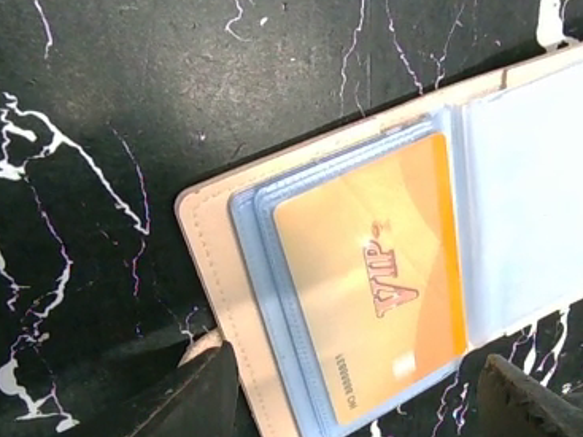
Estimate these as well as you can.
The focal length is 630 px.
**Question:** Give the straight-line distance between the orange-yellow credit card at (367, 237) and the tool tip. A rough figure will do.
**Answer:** About 4 cm

